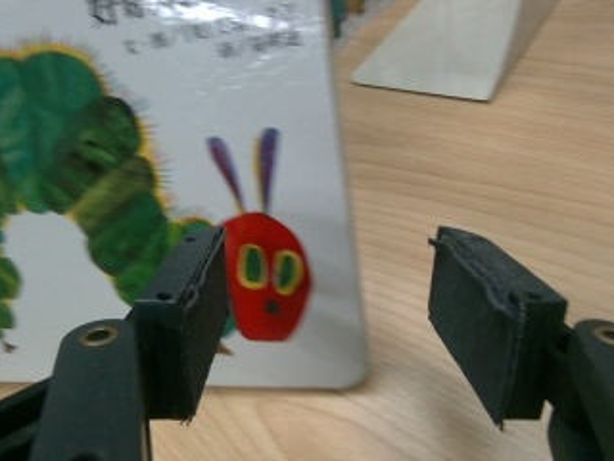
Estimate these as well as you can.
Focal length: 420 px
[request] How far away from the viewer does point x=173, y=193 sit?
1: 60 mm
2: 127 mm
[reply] 2
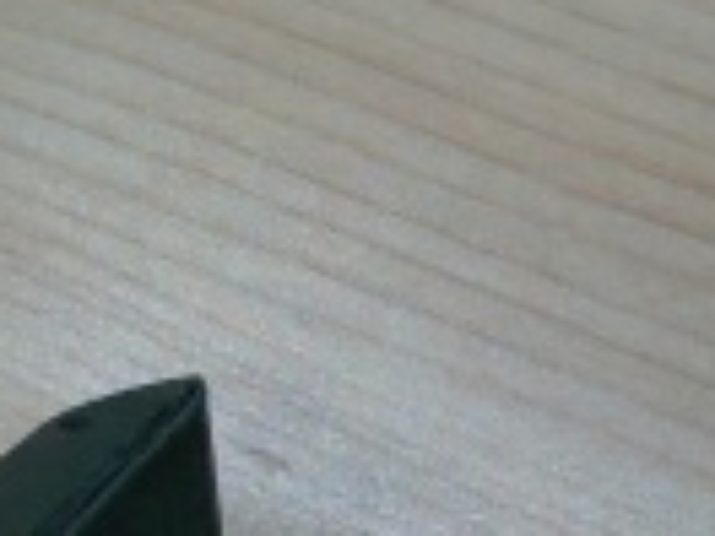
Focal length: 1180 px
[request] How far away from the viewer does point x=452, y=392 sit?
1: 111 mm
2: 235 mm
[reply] 1
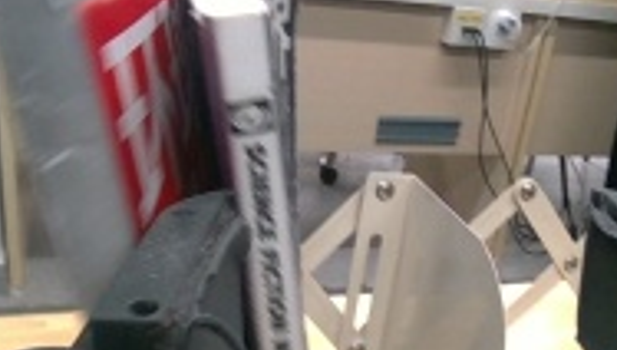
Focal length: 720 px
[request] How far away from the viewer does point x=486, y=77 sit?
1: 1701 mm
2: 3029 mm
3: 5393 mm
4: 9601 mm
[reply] 1
